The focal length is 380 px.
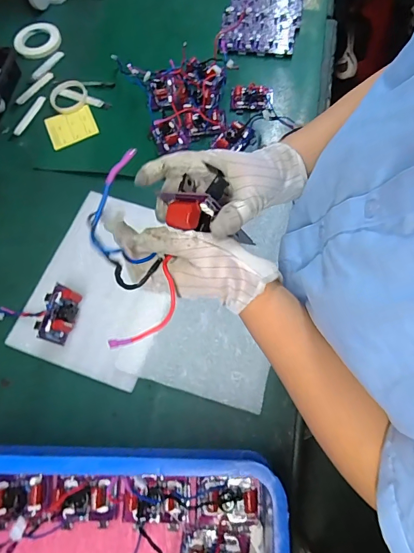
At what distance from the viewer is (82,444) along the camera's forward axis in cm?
67.4

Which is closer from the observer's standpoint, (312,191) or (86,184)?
(312,191)

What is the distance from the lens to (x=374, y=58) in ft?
5.23

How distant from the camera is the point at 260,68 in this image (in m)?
0.90

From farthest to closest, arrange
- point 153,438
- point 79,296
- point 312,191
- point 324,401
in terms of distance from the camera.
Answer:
point 79,296 > point 153,438 > point 312,191 > point 324,401

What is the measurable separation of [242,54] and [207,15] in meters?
0.28

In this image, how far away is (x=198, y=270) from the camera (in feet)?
1.07

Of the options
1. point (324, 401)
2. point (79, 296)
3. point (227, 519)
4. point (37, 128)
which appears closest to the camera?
point (324, 401)

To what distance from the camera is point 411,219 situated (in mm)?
228

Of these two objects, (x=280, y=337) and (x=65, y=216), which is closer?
(x=280, y=337)

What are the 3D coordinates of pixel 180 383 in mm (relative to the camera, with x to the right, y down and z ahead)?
(-43, 179, 683)

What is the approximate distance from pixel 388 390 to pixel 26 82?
43.83 inches

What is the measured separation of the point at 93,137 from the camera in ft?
2.94

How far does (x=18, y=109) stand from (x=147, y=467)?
0.89 meters

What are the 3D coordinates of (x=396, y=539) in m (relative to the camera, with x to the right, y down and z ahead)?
(0.132, 0.179, 0.273)

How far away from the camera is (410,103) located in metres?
0.25

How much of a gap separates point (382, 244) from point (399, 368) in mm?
79

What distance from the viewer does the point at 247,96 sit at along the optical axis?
0.85m

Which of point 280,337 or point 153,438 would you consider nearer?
point 280,337

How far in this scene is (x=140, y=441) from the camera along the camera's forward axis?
2.196 feet

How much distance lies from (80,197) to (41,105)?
290 millimetres

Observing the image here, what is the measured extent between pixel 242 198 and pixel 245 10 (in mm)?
877

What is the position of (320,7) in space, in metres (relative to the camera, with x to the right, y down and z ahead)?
(0.309, -0.732, 0.950)
